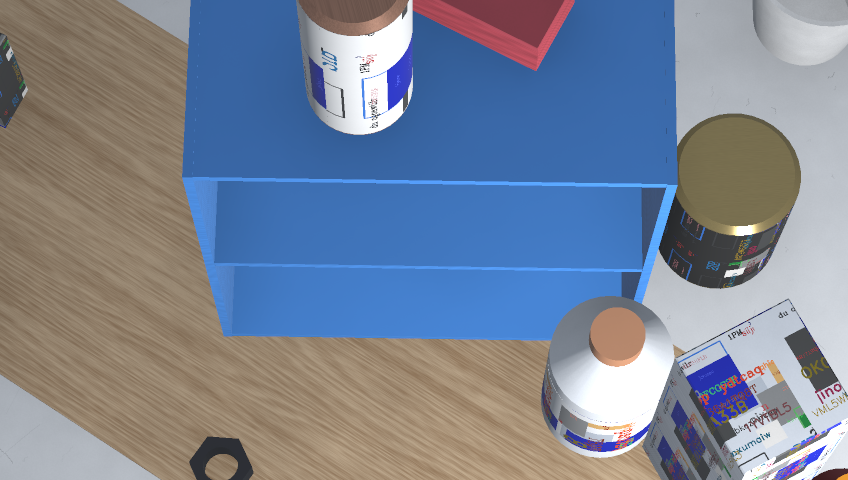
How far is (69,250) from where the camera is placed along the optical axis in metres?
1.508

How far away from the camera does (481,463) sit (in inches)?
57.76

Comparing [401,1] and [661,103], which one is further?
[661,103]

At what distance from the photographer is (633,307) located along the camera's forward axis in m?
1.384

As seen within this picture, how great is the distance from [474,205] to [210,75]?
19.5 cm

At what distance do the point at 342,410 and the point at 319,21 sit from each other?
0.420m

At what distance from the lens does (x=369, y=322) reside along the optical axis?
1.489 meters

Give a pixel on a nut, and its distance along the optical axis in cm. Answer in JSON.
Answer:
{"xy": [217, 448], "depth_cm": 145.4}

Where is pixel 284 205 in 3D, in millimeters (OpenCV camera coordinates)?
(-77, -19, 1365)

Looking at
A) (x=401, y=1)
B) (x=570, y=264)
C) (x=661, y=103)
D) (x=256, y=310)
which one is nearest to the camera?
(x=401, y=1)

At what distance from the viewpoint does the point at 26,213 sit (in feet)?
4.970

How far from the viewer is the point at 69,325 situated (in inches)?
58.77

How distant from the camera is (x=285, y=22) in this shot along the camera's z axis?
124.9cm

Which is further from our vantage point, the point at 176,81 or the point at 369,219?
the point at 176,81

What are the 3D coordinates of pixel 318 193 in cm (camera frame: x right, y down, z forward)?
(-5.8, -2.6, 136.7)

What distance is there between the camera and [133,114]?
60.45 inches

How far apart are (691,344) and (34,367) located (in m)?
0.394

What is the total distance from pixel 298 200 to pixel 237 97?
0.463 feet
